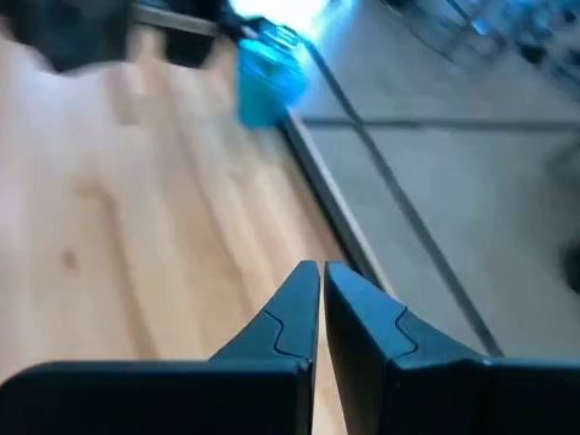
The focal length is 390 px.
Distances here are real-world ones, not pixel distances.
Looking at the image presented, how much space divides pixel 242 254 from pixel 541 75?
4.067m

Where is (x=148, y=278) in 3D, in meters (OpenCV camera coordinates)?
(-0.131, 0.056, 0.365)

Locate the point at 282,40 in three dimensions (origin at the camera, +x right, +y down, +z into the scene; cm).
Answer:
(-0.9, -20.8, 45.9)

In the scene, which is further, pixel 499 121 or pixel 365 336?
pixel 499 121

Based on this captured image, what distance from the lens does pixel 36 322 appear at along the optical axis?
313mm

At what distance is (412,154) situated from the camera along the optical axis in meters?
2.104

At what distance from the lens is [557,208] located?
2.306m

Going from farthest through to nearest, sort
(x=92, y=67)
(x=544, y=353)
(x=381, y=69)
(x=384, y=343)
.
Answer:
(x=381, y=69)
(x=544, y=353)
(x=92, y=67)
(x=384, y=343)

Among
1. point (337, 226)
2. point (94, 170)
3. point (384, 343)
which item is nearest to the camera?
point (384, 343)

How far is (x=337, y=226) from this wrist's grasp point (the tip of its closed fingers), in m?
0.368

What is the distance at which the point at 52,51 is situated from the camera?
0.618 feet

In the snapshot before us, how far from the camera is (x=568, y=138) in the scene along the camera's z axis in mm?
2949

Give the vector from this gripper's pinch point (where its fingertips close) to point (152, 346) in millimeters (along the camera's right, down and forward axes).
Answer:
(-127, 91, 224)

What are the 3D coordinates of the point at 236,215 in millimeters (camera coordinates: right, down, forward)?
(-60, -2, 440)

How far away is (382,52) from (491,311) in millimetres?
1837

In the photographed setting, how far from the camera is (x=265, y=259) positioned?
1.381 ft

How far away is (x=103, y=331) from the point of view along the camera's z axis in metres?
0.326

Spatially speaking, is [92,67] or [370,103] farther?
[370,103]

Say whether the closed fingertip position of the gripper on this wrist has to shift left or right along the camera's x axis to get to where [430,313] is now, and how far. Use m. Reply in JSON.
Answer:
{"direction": "right", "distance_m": 0.540}

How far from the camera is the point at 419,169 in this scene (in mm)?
2048

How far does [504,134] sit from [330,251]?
2624 millimetres

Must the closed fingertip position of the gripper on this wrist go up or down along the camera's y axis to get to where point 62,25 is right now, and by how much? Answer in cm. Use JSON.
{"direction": "up", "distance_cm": 11.6}

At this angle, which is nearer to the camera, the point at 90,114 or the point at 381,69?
the point at 90,114

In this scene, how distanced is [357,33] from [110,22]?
2788 mm

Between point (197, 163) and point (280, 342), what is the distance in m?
0.422

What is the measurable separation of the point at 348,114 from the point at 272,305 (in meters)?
2.128

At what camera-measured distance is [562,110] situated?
10.500ft
